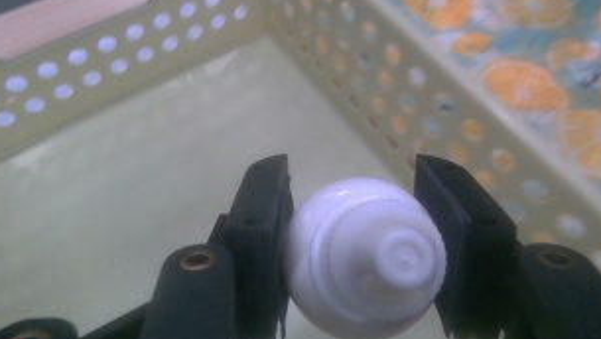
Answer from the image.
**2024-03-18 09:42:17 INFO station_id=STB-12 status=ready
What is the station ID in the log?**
STB-12

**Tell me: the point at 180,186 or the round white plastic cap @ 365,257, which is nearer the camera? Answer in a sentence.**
The round white plastic cap @ 365,257 sits closer.

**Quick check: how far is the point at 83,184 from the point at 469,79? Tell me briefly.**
Approximately 0.185 meters.

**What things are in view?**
Black gripper, round white object, perforated basket, patterned cloth

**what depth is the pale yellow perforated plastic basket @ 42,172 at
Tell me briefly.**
0.218 meters.

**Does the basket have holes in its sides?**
Yes, its sides have rows of round holes.

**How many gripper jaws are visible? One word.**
Two

